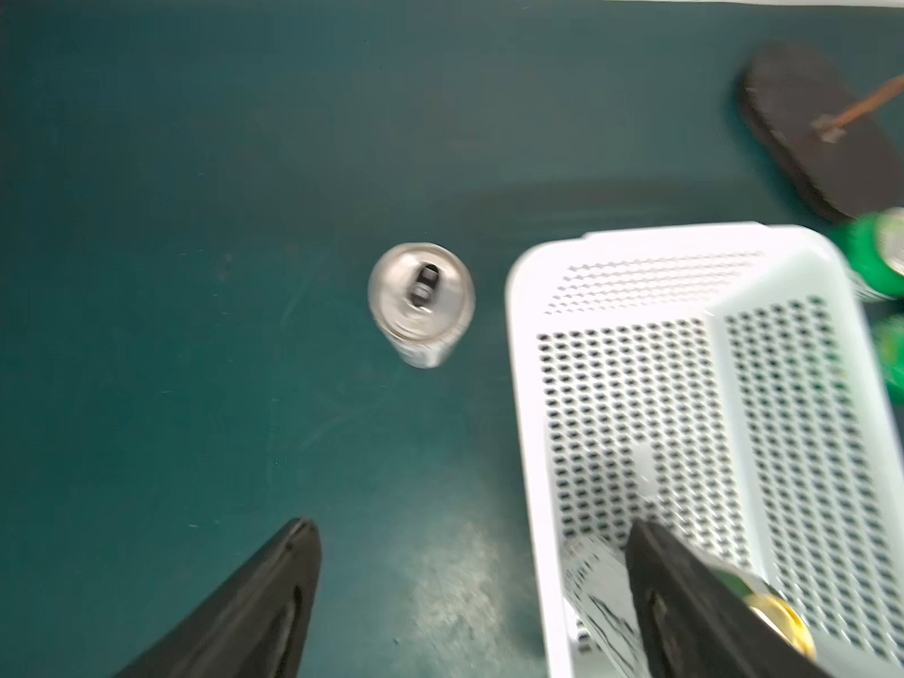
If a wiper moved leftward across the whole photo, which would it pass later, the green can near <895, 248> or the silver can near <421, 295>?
the silver can
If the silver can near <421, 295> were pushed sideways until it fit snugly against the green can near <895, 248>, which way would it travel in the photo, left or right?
right
